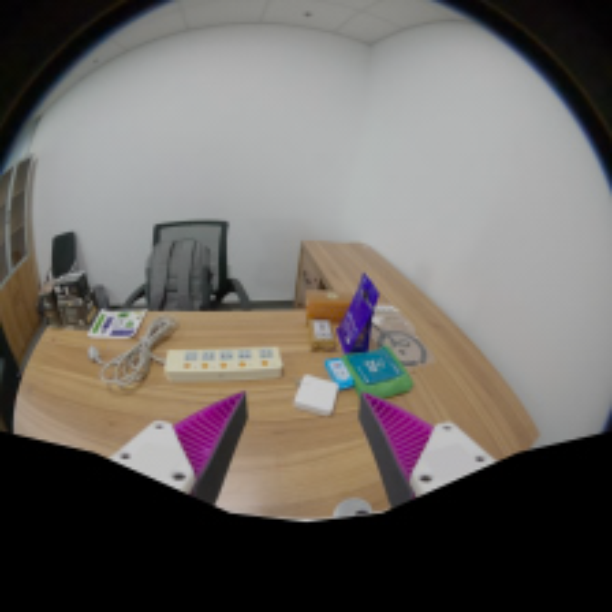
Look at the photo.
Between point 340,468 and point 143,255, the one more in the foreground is point 340,468.
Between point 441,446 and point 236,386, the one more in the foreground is point 441,446.
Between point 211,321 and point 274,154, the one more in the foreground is point 211,321.
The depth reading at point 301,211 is 166.6 centimetres.
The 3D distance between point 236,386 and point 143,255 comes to 156.8 centimetres.
